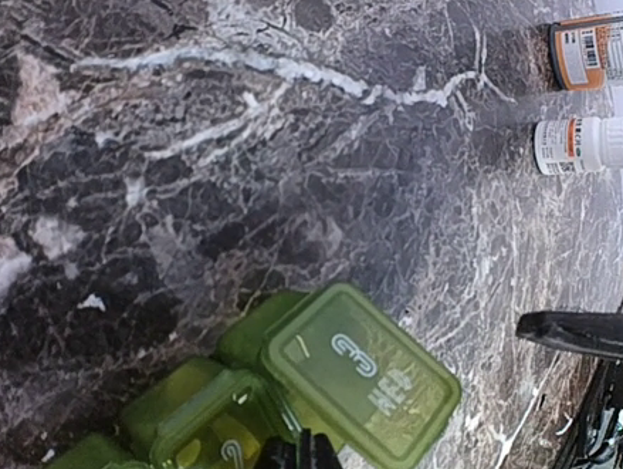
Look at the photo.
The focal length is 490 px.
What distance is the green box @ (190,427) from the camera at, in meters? around 0.085 m
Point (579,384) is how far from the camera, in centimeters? around 40.4 cm
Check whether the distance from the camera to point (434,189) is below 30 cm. yes
